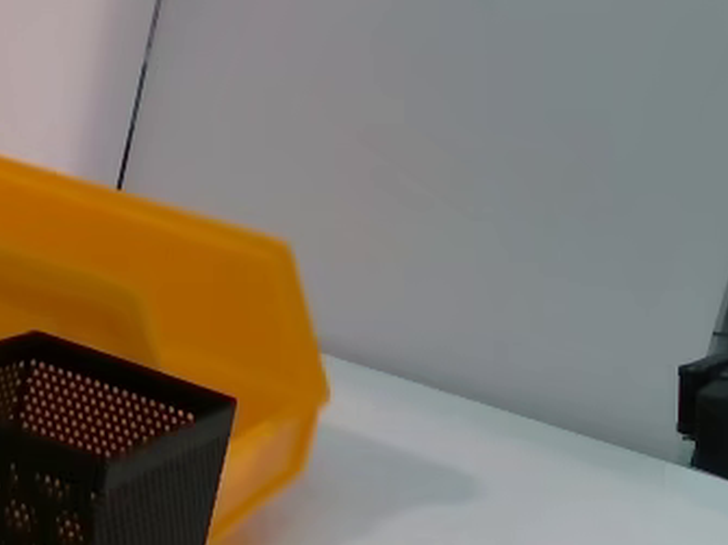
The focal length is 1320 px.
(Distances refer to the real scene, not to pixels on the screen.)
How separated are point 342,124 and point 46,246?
0.302 meters

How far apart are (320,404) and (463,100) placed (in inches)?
12.73

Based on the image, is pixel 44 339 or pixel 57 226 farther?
pixel 57 226

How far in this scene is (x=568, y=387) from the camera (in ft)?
2.774

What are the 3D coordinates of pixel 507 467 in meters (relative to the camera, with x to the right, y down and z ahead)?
(0.080, 0.110, 0.741)

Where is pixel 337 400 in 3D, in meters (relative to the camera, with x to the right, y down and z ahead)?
(-0.015, 0.076, 0.790)

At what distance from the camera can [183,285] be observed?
1.921 feet

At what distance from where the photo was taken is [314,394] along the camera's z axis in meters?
0.576

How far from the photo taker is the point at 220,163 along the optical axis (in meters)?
0.888

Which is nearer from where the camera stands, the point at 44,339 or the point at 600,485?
the point at 44,339

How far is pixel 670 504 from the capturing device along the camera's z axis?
0.740 metres

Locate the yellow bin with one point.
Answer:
(90, 259)

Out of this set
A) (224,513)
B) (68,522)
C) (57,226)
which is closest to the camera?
(68,522)

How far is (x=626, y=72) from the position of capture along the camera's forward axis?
0.808 m

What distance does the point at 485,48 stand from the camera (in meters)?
0.829

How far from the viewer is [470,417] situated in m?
0.814

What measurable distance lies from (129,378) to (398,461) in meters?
0.321

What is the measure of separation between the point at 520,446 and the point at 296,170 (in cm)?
23.7
